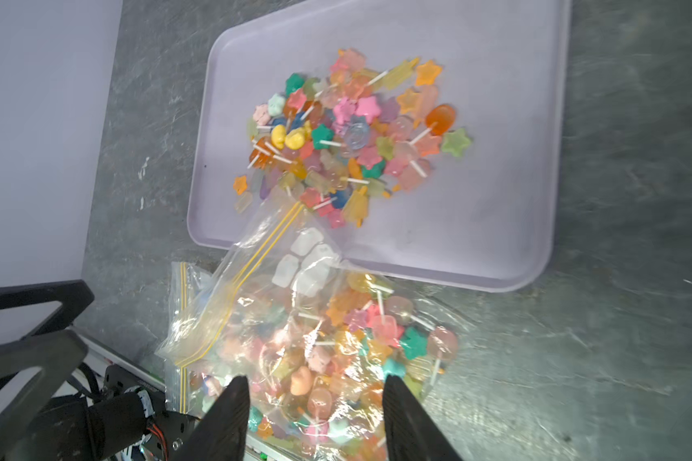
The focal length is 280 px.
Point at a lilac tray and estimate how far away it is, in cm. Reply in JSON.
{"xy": [465, 231], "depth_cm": 22.6}
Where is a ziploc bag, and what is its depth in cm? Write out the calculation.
Position in the image: (301, 322)
Endpoints: (251, 431), (365, 271)
Size in pixels = √((365 − 251)² + (431 − 271)²) = 196 px
Real size ≈ 19.5 cm
Distance = focal length × real size / size in pixels = 280 × 19.5 / 196 = 27.9 cm
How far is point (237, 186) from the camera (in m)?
0.35
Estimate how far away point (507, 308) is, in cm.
20.9
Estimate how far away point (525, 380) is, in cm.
20.1
